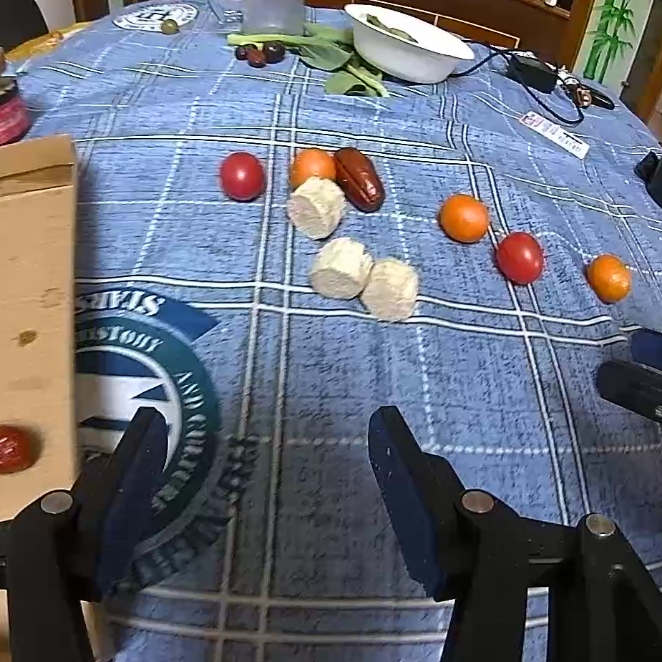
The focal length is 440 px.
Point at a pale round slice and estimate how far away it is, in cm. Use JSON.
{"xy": [342, 267], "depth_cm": 21.3}
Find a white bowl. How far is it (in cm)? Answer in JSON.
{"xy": [433, 54], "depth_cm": 36.6}
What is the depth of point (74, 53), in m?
0.445
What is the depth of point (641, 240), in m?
0.285
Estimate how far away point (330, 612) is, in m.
0.135
